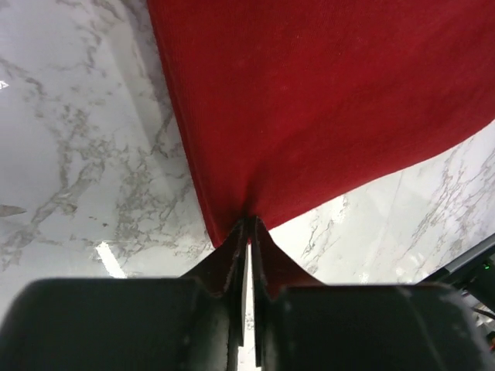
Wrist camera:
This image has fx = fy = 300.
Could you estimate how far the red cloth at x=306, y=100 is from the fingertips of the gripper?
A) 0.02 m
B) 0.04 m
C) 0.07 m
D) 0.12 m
C)

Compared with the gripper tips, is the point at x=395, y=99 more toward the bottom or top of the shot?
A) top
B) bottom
A)

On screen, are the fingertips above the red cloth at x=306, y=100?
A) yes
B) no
B)

